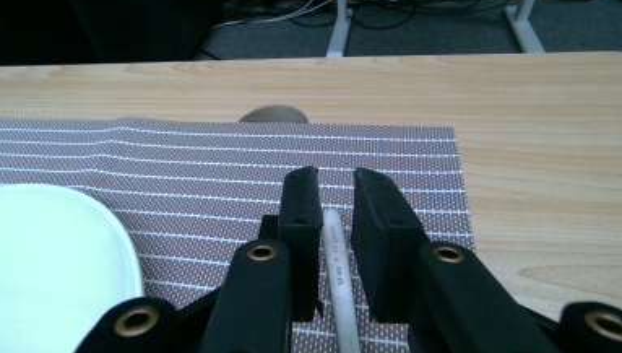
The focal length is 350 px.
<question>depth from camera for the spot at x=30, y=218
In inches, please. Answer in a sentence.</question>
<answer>In this image, the depth of the spot at x=30, y=218 is roughly 7.3 inches.</answer>
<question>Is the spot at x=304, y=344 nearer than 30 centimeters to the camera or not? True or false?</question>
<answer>true</answer>
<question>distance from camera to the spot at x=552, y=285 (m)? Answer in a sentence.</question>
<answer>The range from the camera to the spot at x=552, y=285 is 0.147 meters.</answer>
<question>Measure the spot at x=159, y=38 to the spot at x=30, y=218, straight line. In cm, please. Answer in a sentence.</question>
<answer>distance from the spot at x=159, y=38 to the spot at x=30, y=218 is roughly 133.5 centimeters</answer>
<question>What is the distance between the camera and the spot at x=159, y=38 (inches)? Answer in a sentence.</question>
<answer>The depth of the spot at x=159, y=38 is 52.2 inches.</answer>
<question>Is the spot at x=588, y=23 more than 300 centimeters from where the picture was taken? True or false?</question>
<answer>false</answer>
